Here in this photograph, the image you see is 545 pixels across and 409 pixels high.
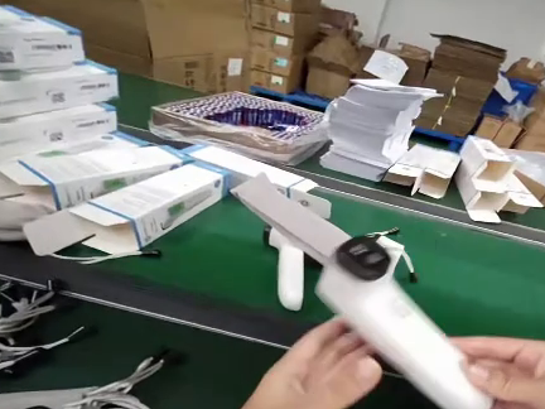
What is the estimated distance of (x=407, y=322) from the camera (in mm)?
196

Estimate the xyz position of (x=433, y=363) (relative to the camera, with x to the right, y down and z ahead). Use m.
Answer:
(0.085, 0.115, 0.187)

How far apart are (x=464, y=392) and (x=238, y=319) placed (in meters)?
0.20

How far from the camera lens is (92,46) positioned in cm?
109.4

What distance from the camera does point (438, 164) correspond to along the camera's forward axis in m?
0.64

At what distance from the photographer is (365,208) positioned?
0.56m

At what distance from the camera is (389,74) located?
2748 millimetres

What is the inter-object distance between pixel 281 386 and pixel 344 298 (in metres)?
0.07

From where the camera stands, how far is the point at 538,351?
0.598 feet

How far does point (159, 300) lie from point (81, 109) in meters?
0.35

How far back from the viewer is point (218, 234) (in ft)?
1.65

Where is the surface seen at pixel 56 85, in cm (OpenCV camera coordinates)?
(-21.8, -16.3, 53.6)

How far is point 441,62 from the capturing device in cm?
284.0

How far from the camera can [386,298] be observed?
20.0 cm

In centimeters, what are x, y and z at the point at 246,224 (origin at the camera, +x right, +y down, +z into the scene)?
(-2.8, 3.6, 53.4)
